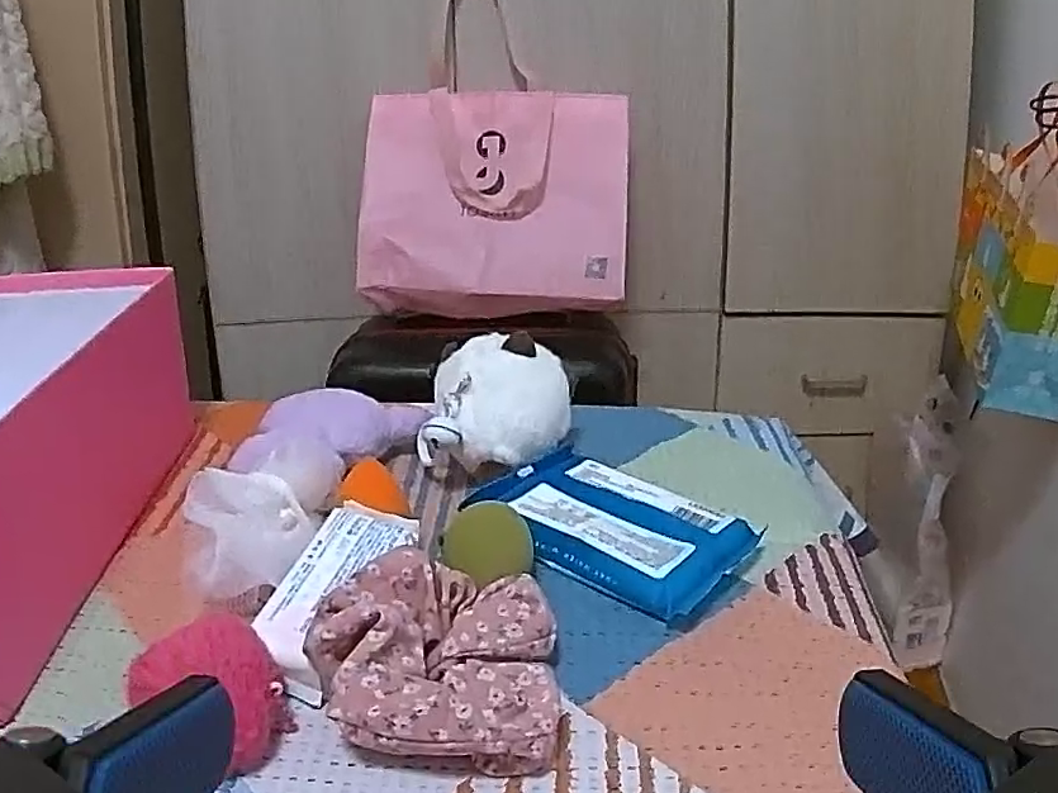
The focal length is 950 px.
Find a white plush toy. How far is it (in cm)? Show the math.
Location: (506, 399)
Edge pixels: (433, 400), (570, 400)
Apparent span = 570 − 433 = 137 px
Actual span ≈ 7.4 cm
Depth = focal length × actual span / apparent span = 950 × 7.4 / 137 = 51.3 cm
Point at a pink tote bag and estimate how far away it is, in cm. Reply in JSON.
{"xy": [493, 200], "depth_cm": 106.8}
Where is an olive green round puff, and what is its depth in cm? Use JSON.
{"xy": [487, 545], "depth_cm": 40.5}
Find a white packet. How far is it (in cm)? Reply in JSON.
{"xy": [335, 574], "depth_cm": 38.2}
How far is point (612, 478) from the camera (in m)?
0.48
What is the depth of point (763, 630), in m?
0.40
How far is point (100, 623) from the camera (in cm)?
40.2
